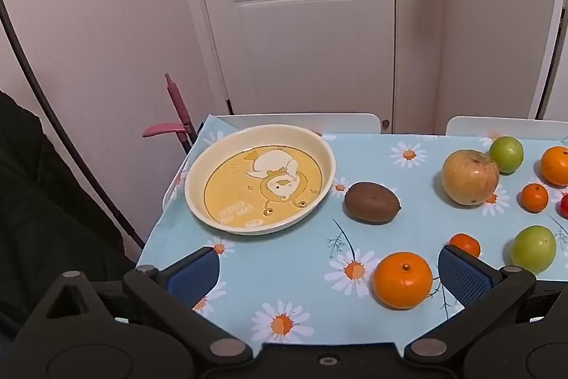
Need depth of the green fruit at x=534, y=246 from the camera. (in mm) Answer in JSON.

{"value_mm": 300}

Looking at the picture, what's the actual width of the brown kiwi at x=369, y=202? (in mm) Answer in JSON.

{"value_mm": 45}

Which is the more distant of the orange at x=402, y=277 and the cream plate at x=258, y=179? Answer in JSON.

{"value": "cream plate"}

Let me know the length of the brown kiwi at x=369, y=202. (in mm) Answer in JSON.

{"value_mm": 64}

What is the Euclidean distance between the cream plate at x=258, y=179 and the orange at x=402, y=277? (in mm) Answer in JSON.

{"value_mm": 244}

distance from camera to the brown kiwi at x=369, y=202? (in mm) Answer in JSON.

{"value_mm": 382}

